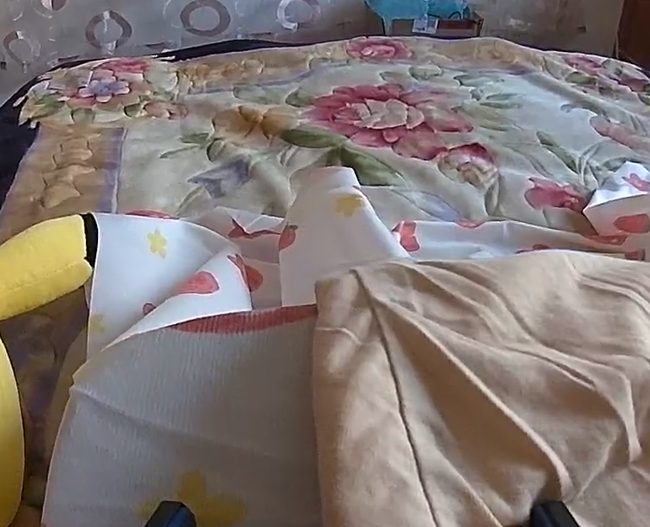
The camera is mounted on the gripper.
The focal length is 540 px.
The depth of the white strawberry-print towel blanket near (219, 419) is 12.9 centimetres.
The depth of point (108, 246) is 40.5 centimetres.
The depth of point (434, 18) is 151.7 centimetres.
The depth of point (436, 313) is 13.6 centimetres.
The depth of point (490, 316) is 13.5 centimetres.
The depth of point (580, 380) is 11.7 centimetres.
